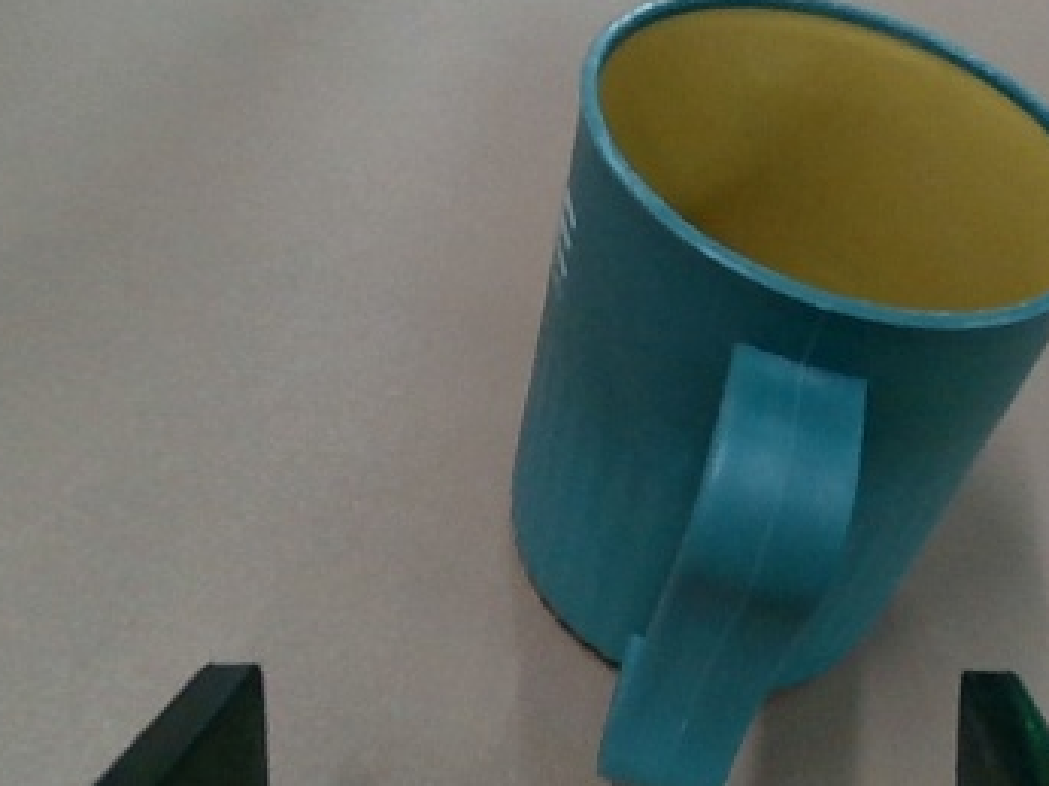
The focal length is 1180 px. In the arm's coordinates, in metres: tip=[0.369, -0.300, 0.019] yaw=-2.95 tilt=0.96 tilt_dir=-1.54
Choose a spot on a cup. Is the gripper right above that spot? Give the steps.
Cup: at (774, 356)
Going straight down, the gripper lands at: (617, 691)
Error right in the image ~ 0.010 m
Error up in the image ~ 0.019 m
Image right, in the arm's axes = (cos(yaw), sin(yaw)) = (cos(-2.95), sin(-2.95)) = (-0.982, -0.190)
Image up, in the arm's axes = (-sin(yaw), cos(yaw)) = (0.190, -0.982)
Move = error right * image right + error up * image up = 0.010 * (-0.982, -0.190) + 0.019 * (0.190, -0.982) = (-0.006, -0.021) m
Goal = tip + move = (0.369, -0.300) + (-0.006, -0.021) = (0.363, -0.321) m
Distance to move = sqrt((-0.006)**2 + (-0.021)**2) = 0.022 m
Lined up (within 0.02 m)? 0.022 >= 0.02, so no
